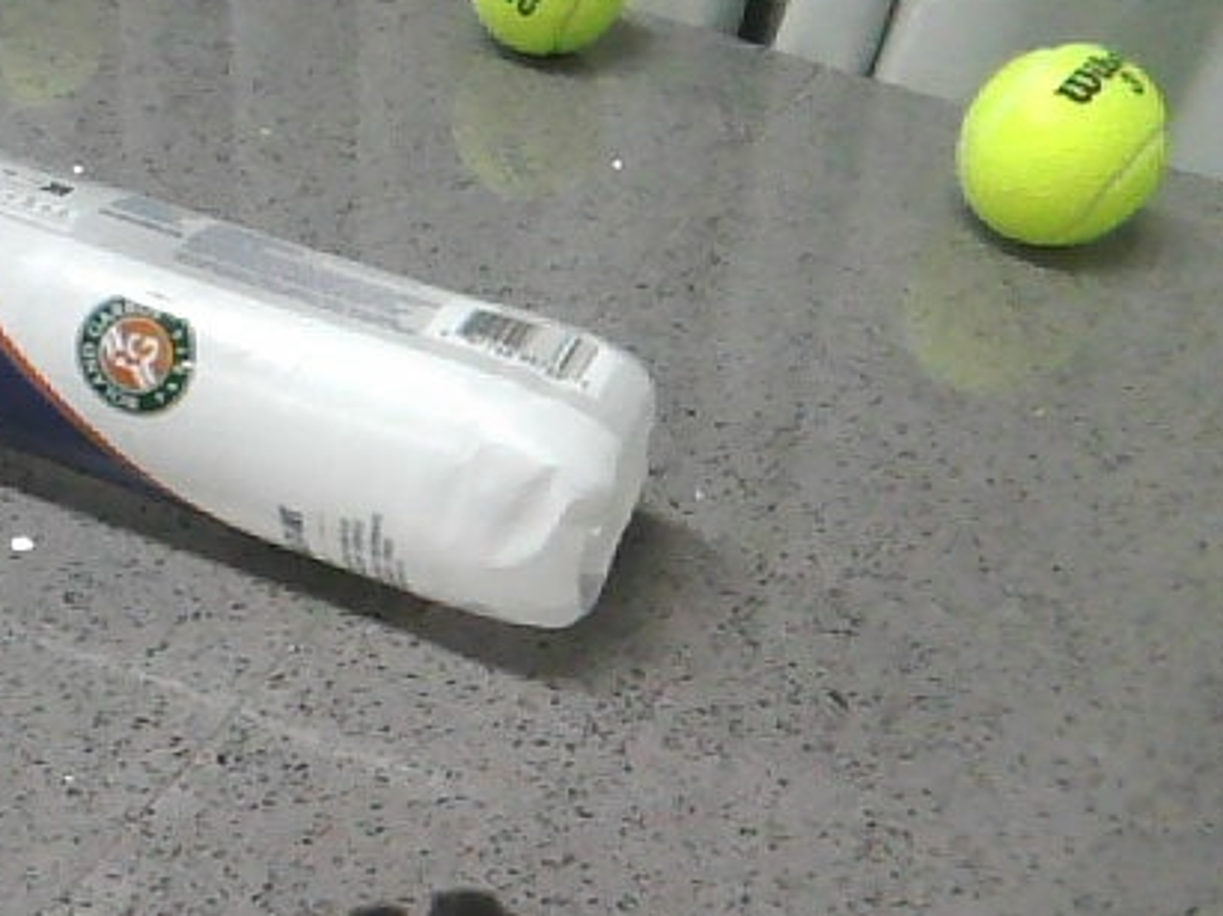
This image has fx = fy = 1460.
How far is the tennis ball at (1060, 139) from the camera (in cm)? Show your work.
True size ≈ 6.6 cm
Endpoints: (1060, 46), (1060, 245)
Apparent size = 245 − 46 = 199 px
Depth = focal length × true size / apparent size = 1460 × 6.6 / 199 = 48.4 cm
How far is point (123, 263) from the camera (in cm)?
34.9
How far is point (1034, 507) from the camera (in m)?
0.426
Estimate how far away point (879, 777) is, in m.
0.346
